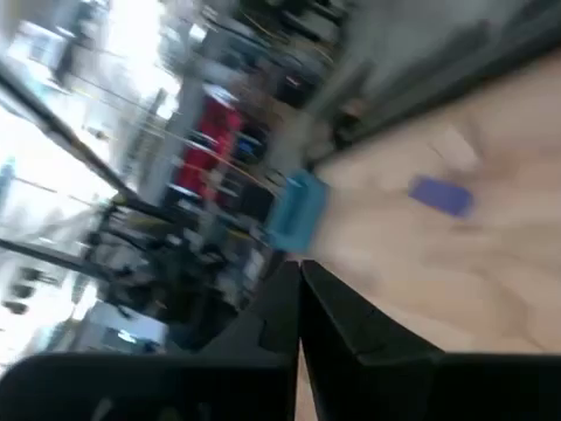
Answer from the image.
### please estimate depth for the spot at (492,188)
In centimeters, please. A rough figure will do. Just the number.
32

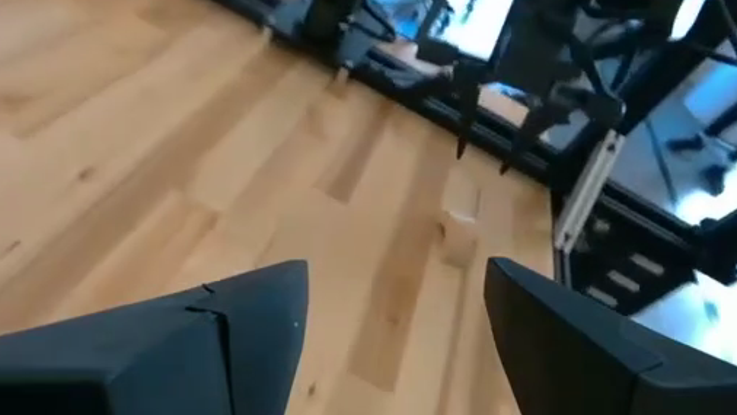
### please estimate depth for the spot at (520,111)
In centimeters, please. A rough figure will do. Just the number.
67

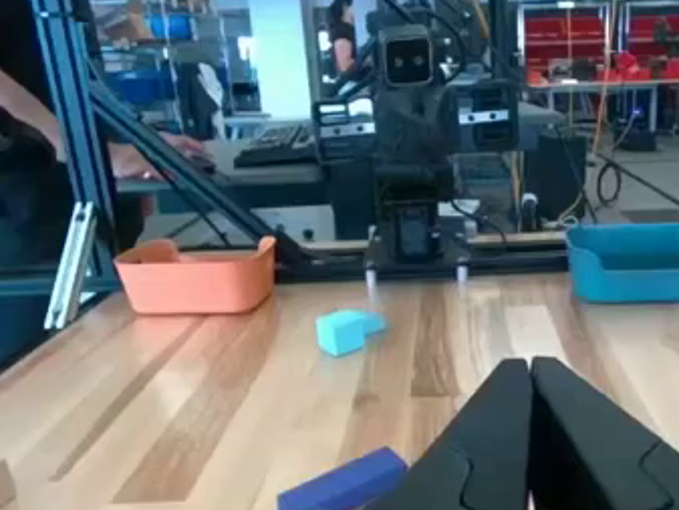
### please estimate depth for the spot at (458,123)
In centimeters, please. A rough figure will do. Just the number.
61

